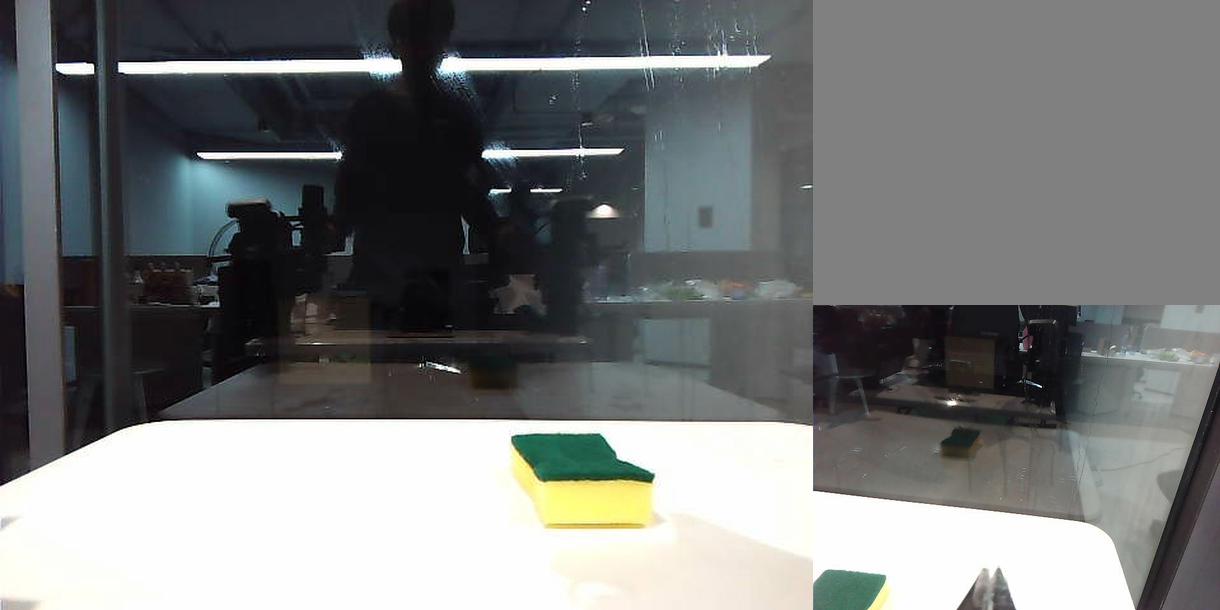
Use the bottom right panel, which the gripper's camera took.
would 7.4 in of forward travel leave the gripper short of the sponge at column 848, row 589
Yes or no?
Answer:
No
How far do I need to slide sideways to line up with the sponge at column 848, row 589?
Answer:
Left: 0.167 m
